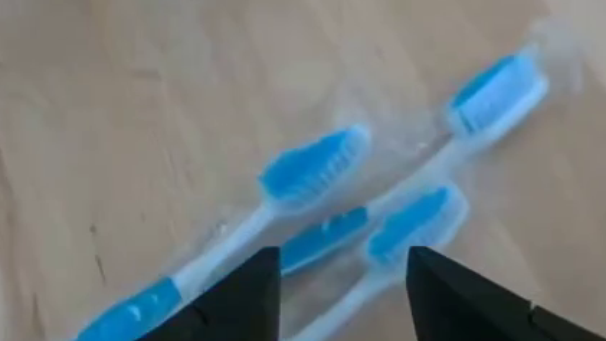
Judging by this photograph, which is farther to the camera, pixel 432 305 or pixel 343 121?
pixel 343 121

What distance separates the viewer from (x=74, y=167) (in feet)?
0.49

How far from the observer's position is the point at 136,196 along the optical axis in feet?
0.48

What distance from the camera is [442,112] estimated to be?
0.468 feet

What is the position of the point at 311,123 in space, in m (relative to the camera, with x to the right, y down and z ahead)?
(0.003, -0.015, 0.146)

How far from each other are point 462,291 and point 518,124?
0.08 metres

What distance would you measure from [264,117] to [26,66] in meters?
0.09

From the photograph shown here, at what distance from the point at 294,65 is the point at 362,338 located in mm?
87

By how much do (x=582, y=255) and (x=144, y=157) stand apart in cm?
13.3

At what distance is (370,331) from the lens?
127 millimetres

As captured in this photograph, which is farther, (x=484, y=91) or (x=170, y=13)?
(x=170, y=13)

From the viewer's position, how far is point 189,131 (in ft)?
0.49

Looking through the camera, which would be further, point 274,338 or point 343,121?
point 343,121

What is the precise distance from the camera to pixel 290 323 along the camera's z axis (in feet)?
0.42

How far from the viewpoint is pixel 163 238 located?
0.14 meters

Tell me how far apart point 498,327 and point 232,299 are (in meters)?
0.04

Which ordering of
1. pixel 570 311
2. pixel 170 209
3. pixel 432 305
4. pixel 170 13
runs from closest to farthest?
1. pixel 432 305
2. pixel 570 311
3. pixel 170 209
4. pixel 170 13

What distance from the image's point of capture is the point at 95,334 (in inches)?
4.79

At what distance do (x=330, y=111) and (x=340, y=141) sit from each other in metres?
0.02

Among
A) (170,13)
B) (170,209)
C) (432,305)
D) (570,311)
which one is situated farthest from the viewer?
(170,13)

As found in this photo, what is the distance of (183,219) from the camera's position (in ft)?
0.46

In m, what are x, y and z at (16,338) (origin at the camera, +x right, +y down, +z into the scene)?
(-0.086, 0.051, 0.136)

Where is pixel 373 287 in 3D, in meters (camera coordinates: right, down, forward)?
(0.020, 0.033, 0.129)
